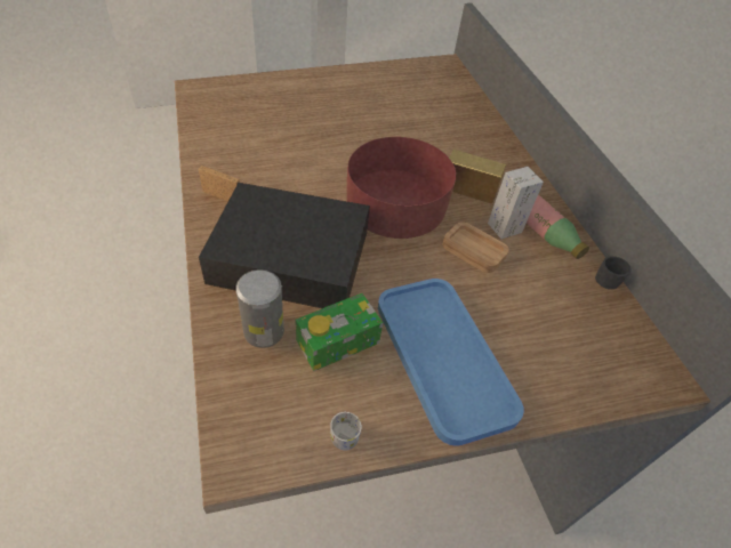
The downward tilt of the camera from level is 50 degrees.
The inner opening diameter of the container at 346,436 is 0.040 metres.
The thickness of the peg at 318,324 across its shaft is 0.032 metres.
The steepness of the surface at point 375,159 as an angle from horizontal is 88 degrees.
